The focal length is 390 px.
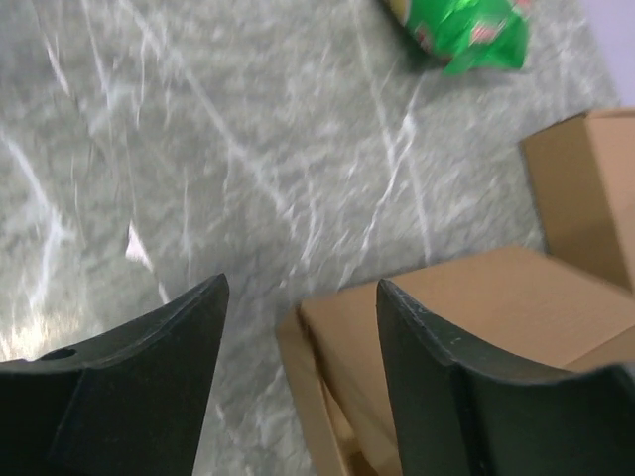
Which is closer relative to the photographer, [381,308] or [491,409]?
[491,409]

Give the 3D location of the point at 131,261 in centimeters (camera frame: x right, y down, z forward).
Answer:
(-10.4, 1.2, 21.7)

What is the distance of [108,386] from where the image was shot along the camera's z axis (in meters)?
0.066

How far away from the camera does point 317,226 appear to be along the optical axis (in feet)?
0.894

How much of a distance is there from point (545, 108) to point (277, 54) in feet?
1.027

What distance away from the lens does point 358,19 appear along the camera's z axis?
1.059 ft

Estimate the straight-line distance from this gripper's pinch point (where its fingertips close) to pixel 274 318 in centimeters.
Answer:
10.5

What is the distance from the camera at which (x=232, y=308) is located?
0.237m

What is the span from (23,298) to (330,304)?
0.156 metres

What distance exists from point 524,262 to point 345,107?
0.171 metres

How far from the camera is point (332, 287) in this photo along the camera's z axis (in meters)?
0.270

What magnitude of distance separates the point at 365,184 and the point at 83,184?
0.186 meters

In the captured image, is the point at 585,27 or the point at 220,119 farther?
the point at 585,27

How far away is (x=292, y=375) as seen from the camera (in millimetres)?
234

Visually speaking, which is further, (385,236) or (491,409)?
(385,236)

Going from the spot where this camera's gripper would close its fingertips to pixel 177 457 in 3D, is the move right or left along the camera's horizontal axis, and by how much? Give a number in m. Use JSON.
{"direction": "left", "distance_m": 0.030}

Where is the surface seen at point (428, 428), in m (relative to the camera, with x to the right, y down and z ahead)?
(0.023, 0.039, 0.080)

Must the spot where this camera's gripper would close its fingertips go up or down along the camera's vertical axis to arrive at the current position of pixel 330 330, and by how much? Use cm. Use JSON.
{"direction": "down", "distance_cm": 2.7}

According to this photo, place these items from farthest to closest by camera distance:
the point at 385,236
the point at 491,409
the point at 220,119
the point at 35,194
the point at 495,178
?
the point at 495,178
the point at 385,236
the point at 220,119
the point at 35,194
the point at 491,409

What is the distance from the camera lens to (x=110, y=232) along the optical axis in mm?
215

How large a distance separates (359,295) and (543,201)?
0.261 m

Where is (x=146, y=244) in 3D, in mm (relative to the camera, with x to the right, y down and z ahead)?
(-97, 2, 222)

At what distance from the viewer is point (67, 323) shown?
0.652 ft

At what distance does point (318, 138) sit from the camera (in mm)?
285

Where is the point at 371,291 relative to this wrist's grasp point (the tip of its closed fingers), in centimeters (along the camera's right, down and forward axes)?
(3.7, 1.1, 7.3)

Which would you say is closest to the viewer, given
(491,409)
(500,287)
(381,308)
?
(491,409)

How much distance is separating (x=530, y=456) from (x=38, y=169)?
0.243 m
